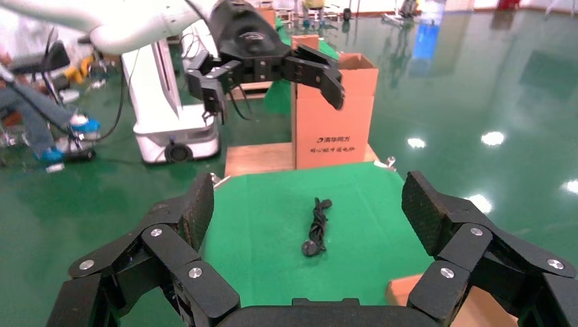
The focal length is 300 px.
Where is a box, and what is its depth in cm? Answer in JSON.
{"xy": [330, 131], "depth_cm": 158.2}
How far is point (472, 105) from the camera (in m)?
2.61
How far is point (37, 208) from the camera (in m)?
1.81
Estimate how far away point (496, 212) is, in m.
1.57
